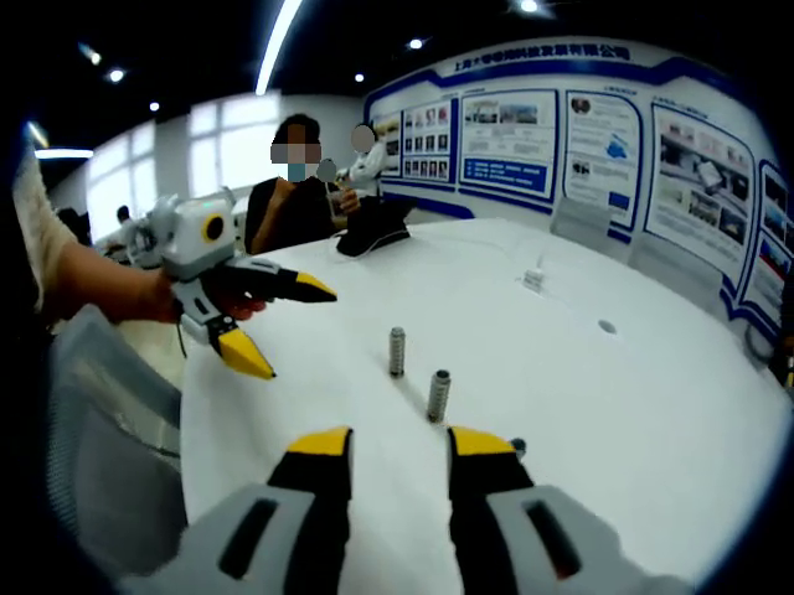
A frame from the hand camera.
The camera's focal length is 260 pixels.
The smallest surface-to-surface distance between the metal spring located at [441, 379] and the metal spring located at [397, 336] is 5.8 centimetres.
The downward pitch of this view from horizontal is 28 degrees.
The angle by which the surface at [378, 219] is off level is 61 degrees.
